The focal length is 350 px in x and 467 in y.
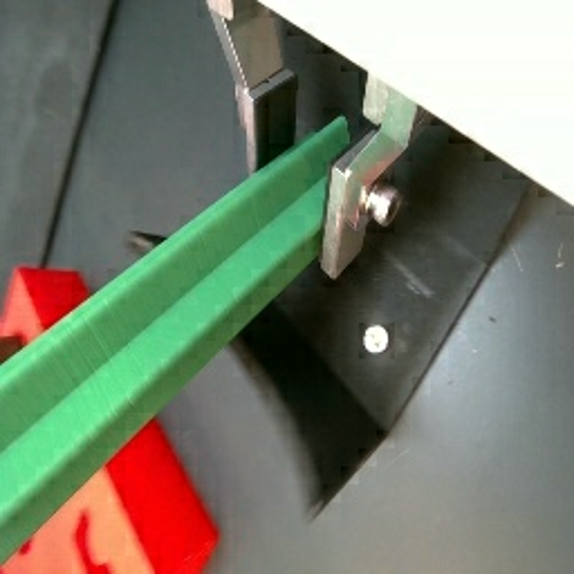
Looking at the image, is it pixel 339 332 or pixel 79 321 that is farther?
pixel 339 332

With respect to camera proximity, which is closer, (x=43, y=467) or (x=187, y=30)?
(x=43, y=467)

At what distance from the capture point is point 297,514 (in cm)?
19.6

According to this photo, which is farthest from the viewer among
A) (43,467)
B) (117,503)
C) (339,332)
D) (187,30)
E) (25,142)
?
(25,142)

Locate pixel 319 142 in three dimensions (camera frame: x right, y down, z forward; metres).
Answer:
(0.016, -0.046, 0.145)

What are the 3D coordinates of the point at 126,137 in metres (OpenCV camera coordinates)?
(-0.128, -0.095, 0.291)

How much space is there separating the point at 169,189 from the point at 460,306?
204mm

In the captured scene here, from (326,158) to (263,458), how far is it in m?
0.136

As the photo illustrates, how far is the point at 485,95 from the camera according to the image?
6.2cm

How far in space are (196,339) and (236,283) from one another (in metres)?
0.020

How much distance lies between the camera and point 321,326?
182 mm

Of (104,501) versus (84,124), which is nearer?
(104,501)

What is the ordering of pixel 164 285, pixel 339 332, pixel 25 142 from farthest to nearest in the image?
1. pixel 25 142
2. pixel 339 332
3. pixel 164 285

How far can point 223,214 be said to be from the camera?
0.399 ft

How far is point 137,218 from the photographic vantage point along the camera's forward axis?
0.281 m

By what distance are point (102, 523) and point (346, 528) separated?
148 millimetres

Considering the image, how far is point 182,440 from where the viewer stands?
0.247 m

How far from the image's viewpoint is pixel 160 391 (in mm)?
109

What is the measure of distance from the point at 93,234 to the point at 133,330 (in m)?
0.245

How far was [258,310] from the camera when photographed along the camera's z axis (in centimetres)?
12.9

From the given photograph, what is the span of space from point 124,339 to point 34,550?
0.244 metres

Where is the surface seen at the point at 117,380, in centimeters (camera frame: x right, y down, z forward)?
(-4.8, 2.0, 10.3)

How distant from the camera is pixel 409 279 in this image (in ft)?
0.520
